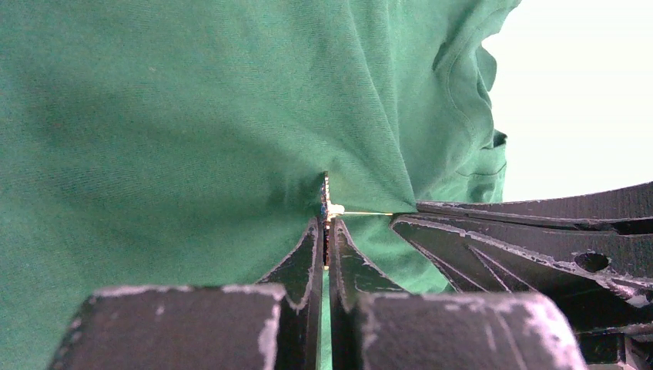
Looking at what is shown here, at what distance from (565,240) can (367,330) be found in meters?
0.126

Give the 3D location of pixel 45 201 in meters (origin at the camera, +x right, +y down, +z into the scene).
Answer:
(-0.083, 0.005, 0.096)

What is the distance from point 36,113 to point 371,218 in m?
0.141

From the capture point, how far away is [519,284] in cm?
14.4

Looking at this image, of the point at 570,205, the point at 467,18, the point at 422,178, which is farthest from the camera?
the point at 467,18

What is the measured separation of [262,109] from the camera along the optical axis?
140 millimetres

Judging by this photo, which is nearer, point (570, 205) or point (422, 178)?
point (570, 205)

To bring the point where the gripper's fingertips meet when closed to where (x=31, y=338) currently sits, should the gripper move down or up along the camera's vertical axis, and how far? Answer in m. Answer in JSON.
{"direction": "down", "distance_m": 0.026}

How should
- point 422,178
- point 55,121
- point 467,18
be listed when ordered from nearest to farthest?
point 55,121 → point 422,178 → point 467,18

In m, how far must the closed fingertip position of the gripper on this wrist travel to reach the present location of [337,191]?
0.021

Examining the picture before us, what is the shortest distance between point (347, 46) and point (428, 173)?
4.17 inches

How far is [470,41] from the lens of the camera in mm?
249

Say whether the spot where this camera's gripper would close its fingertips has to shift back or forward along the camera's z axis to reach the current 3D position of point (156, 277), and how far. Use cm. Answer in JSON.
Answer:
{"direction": "back", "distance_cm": 2.9}

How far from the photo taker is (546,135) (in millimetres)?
477

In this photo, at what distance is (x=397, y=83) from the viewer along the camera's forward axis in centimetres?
20.6

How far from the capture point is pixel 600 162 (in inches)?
19.11

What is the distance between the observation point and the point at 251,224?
145mm

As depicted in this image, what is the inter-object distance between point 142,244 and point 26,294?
1.24 inches

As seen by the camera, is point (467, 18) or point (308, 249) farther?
point (467, 18)

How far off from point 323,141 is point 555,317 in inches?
5.15

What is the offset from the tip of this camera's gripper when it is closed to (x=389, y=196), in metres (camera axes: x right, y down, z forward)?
(0.030, -0.013, 0.016)

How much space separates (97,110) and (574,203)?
17.8cm

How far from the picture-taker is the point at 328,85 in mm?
152

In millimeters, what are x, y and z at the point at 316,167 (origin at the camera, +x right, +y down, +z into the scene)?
(-7, -9, 156)

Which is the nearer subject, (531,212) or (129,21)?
(129,21)

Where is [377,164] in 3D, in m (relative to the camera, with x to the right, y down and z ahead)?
(0.022, -0.010, 0.161)

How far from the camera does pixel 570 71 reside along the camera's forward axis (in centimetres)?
47.5
